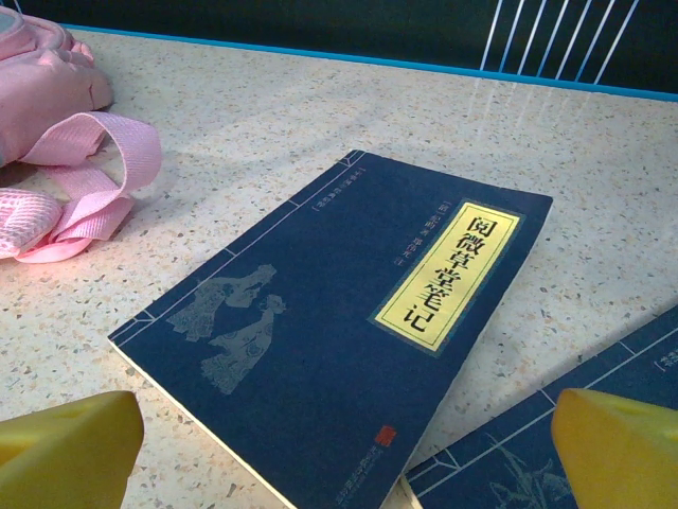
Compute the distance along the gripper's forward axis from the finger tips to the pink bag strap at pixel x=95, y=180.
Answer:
17.4 centimeters
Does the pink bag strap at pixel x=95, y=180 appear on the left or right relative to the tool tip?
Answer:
Left
